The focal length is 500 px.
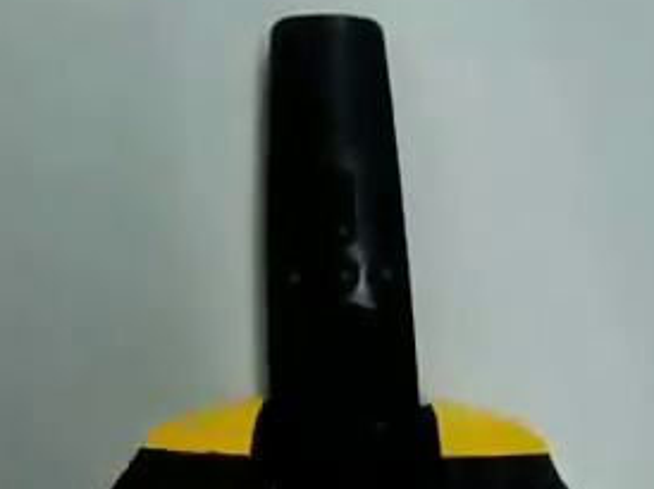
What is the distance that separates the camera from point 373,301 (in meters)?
0.12

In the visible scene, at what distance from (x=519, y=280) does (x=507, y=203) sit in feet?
0.08

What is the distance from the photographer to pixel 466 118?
0.16 metres

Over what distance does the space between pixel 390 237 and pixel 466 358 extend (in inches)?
1.69

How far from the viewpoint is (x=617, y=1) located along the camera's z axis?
0.562 feet

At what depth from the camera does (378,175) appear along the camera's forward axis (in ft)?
0.44

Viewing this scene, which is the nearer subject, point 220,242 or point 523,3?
point 220,242

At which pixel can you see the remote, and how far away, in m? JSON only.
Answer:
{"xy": [340, 261], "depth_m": 0.127}

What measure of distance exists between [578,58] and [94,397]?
20.3 cm

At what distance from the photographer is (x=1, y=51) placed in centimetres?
16.6

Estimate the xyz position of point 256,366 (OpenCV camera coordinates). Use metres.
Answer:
(-0.020, 0.035, 0.139)

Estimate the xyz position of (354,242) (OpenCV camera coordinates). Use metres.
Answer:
(0.007, -0.001, 0.128)

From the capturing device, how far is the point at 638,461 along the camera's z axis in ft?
0.42

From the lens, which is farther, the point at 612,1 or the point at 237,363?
the point at 612,1

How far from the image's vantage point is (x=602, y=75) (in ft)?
0.53

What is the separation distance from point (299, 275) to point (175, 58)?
0.09m

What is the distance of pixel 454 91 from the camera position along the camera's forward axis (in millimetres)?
160
